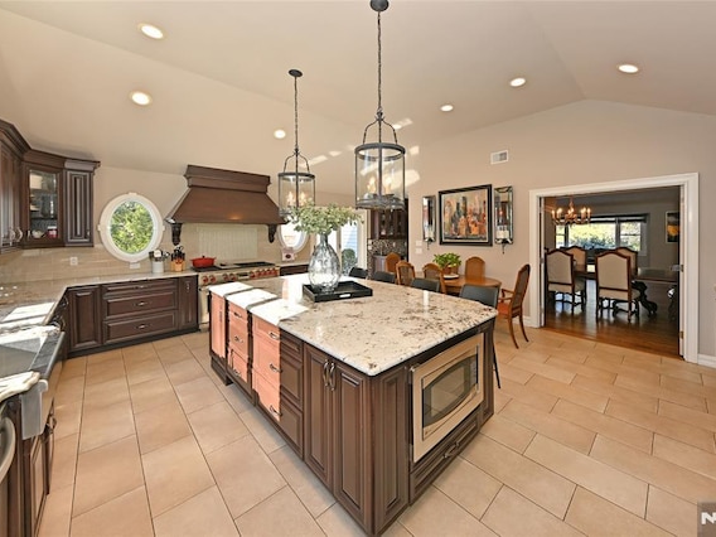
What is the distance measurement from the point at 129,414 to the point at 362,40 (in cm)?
368

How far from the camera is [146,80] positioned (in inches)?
137

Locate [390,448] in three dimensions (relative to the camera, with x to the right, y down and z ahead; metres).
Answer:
(0.16, 0.84, 1.48)

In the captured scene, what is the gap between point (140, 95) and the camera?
11.9ft

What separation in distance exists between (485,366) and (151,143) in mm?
4773

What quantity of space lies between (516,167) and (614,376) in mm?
3046

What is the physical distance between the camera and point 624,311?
5.44 meters

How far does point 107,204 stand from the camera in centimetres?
461

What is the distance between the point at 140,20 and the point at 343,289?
272 cm

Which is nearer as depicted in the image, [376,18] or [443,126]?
[376,18]

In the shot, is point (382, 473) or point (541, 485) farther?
point (541, 485)

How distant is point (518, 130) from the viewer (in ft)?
14.9

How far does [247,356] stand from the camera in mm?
2552

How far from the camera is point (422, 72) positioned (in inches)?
126

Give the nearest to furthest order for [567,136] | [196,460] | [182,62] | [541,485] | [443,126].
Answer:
1. [541,485]
2. [196,460]
3. [182,62]
4. [567,136]
5. [443,126]

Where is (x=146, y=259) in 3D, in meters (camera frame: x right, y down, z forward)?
(-3.15, -0.14, 4.95)

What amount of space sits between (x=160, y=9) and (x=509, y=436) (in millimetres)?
4104

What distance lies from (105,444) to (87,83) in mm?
3387

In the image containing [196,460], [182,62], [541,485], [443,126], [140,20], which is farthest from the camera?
[443,126]

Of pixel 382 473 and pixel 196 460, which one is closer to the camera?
pixel 382 473

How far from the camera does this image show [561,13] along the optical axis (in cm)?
216

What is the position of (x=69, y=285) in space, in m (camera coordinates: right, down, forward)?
(-3.31, 0.20, 3.87)

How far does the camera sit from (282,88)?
378 centimetres
